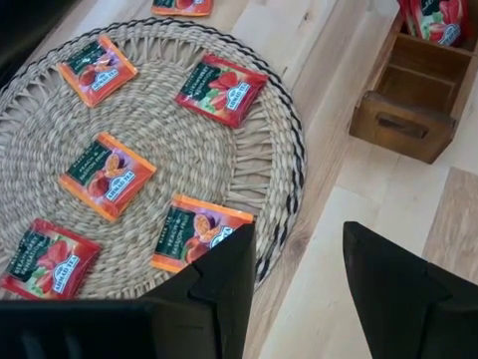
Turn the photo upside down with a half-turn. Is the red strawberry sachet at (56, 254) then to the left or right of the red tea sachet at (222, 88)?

Right.

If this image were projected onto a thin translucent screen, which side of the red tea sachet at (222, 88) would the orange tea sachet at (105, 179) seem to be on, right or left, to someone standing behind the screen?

Right.

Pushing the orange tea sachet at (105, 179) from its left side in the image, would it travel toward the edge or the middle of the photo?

The middle.

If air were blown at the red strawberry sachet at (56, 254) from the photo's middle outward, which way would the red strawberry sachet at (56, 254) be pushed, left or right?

Left.

